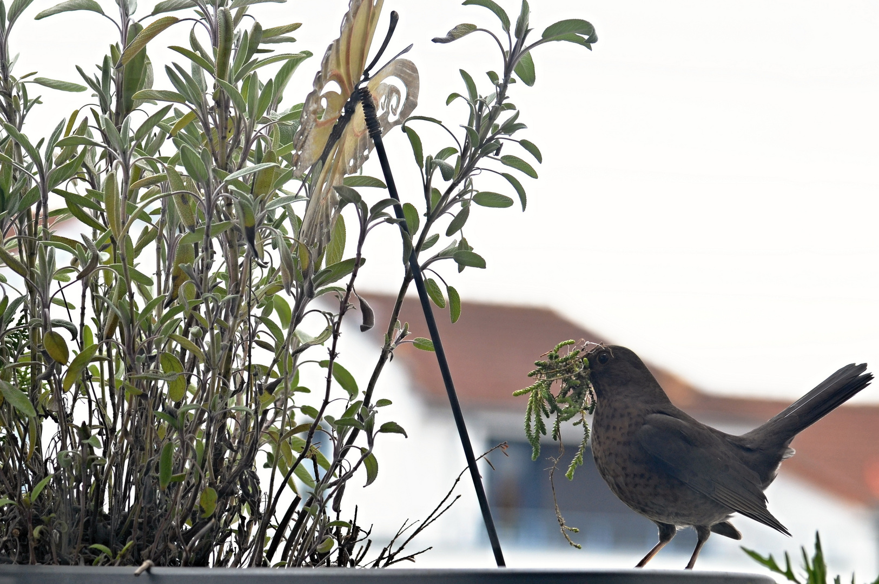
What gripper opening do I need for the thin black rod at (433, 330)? 5 millimetres
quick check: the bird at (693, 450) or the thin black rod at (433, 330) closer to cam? the thin black rod
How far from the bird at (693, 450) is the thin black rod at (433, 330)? 259 millimetres
